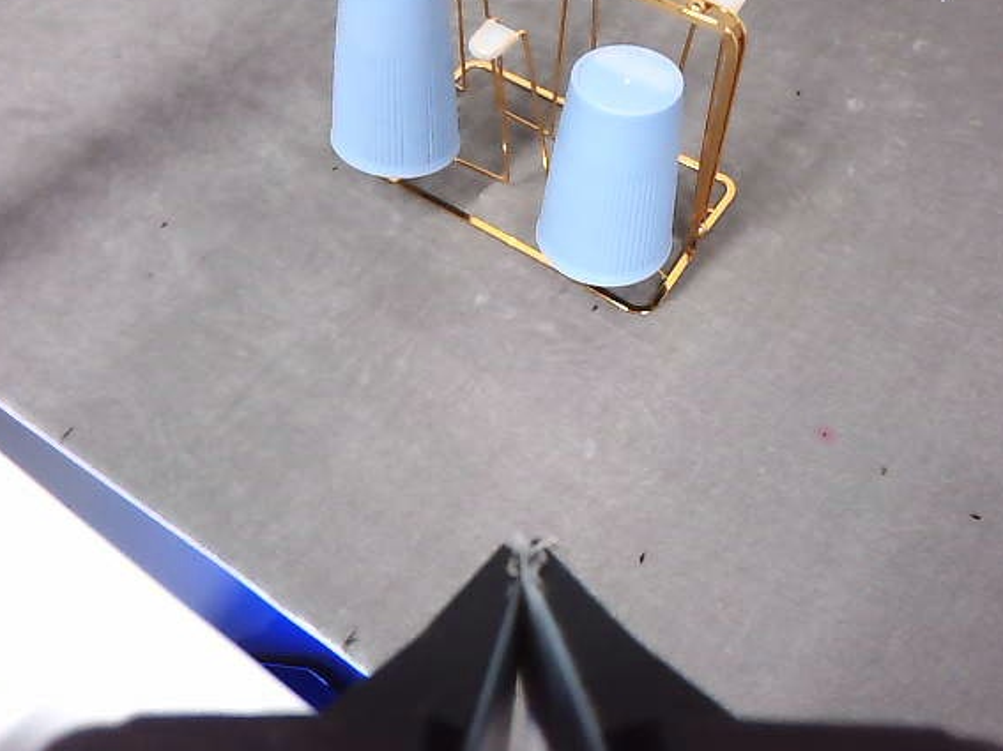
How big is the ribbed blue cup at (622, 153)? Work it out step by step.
Actual span ≈ 12.3 cm
Edge pixels: (594, 283), (645, 48)
Span in pixels = √((645 − 594)² + (283 − 48)²) = 240 px
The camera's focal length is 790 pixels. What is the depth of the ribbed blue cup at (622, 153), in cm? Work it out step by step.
Depth = focal length × actual span ÷ span in pixels = 790 × 12.3 ÷ 240 = 40.5 cm
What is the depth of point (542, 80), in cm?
59.2
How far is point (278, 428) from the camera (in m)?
0.476
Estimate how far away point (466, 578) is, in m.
0.436
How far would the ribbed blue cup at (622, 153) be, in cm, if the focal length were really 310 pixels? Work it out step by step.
Depth = focal length × actual span ÷ span in pixels = 310 × 12.3 ÷ 240 = 15.9 cm
